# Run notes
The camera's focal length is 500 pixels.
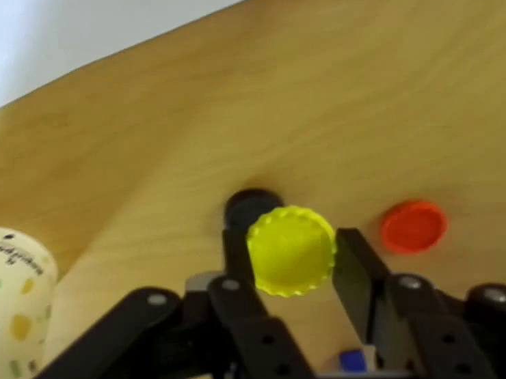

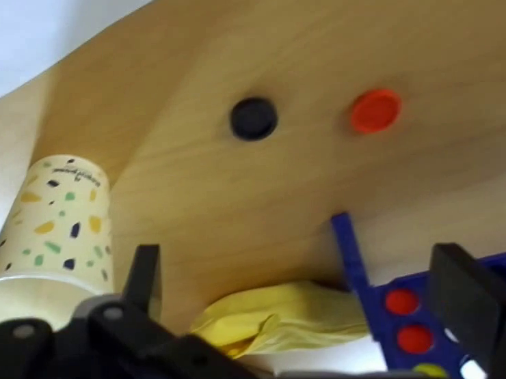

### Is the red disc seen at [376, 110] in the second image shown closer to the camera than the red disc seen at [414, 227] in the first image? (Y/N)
N

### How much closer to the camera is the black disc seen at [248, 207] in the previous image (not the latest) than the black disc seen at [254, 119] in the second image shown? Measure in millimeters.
85

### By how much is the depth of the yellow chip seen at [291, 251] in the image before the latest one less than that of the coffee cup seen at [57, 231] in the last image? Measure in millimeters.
129

